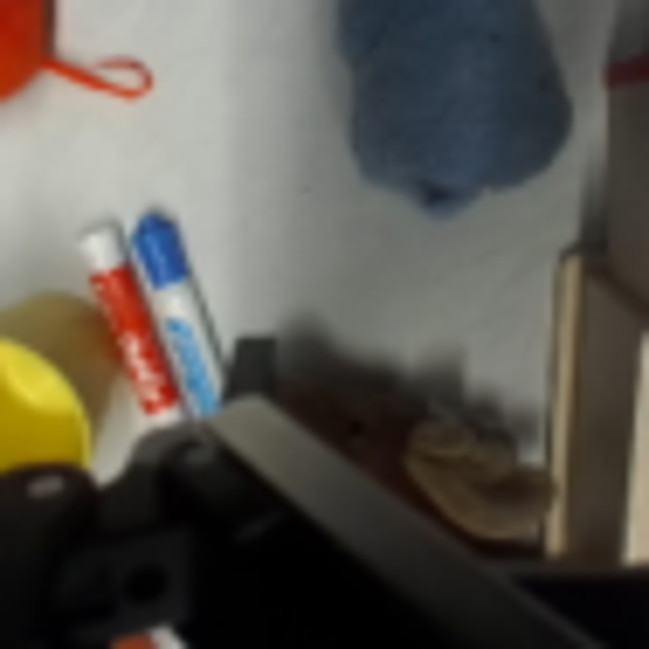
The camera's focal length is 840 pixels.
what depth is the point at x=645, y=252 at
0.299 m
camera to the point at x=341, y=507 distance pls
0.091 m
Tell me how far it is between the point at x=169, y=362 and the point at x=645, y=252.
0.199 m
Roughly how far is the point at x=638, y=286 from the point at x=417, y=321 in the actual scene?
0.097 m
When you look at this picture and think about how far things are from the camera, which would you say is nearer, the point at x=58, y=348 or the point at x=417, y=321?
the point at x=58, y=348
